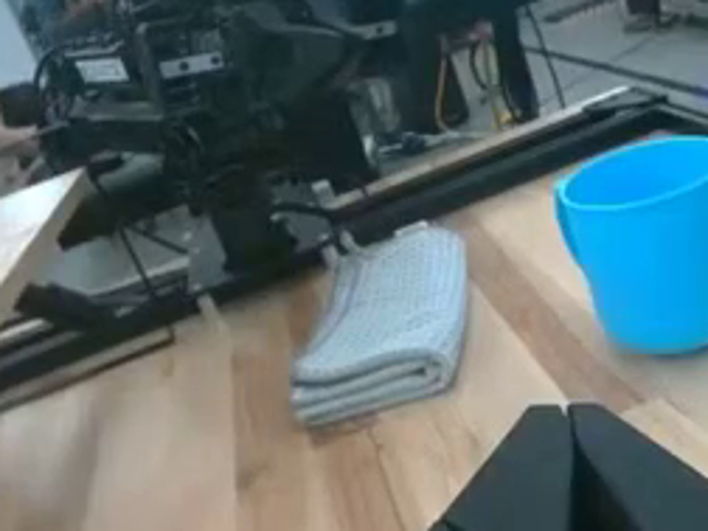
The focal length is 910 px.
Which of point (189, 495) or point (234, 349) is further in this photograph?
point (234, 349)

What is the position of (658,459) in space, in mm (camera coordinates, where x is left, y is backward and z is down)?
(-29, -84, 19)

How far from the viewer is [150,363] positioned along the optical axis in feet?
2.330

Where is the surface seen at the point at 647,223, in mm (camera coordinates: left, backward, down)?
(-137, -410, -20)

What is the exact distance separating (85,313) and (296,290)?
0.173 metres

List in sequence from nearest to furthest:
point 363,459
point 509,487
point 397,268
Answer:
point 509,487 < point 363,459 < point 397,268

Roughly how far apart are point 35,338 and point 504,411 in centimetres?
46.4

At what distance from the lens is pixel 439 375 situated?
50.5 centimetres

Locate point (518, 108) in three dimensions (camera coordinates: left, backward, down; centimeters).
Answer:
(-29.7, -161.2, -28.0)

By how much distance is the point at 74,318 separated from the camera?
76.8 centimetres

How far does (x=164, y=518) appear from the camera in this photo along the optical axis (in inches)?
19.51

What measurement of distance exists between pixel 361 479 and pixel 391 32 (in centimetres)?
32.4

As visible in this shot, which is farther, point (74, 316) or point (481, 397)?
point (74, 316)

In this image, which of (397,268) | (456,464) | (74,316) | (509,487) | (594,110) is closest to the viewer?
(509,487)

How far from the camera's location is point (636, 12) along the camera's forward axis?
5270 mm

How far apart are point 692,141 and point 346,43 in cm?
20.8

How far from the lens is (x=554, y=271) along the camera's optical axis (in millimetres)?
599

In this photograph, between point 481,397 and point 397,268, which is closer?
point 481,397

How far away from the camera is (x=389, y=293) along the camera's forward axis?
0.603 meters

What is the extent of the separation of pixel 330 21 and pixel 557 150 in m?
0.281

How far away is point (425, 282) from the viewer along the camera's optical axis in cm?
59.6

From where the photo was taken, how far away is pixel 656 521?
0.072 m

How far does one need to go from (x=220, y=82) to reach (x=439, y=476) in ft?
0.958
